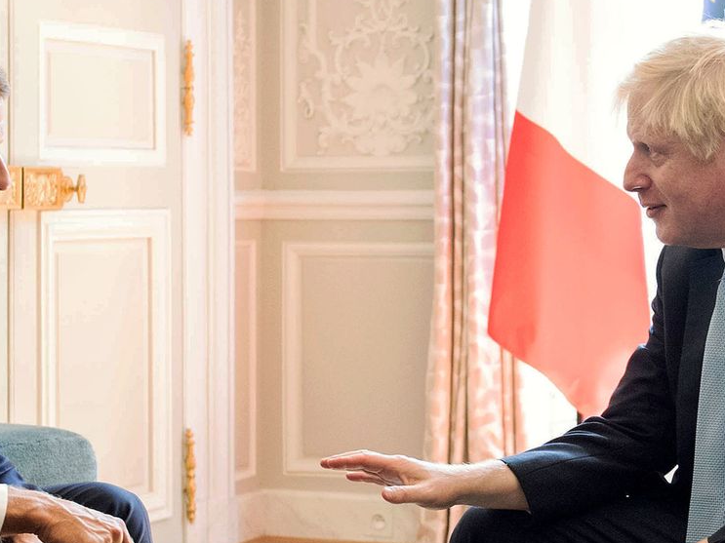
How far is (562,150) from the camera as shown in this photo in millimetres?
3991

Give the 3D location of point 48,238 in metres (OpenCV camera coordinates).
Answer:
(-0.73, -0.08, 3.79)

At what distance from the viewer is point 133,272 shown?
406cm

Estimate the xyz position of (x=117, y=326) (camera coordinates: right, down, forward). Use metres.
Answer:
(-0.60, 0.13, 4.01)

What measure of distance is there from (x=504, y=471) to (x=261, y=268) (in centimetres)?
250

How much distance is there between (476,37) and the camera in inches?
166

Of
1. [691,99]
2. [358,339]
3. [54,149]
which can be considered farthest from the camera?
[358,339]

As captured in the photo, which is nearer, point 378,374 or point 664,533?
point 664,533

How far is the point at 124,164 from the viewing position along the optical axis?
401cm

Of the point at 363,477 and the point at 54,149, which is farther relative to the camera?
the point at 54,149

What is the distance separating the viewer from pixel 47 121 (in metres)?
3.80

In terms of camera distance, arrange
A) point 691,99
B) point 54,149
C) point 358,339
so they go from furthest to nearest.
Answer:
point 358,339
point 54,149
point 691,99

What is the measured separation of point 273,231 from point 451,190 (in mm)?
569

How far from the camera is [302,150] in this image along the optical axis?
451cm

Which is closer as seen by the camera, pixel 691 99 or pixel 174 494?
pixel 691 99

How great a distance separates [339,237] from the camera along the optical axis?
450 cm

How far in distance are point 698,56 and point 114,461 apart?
7.62 feet

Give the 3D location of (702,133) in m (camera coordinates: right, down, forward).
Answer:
(0.42, -0.17, 2.04)

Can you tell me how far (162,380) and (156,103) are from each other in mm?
703

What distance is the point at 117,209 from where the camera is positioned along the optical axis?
400 cm

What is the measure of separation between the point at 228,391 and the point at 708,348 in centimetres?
247

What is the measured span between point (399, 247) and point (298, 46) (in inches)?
24.6

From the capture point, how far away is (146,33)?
13.4 feet
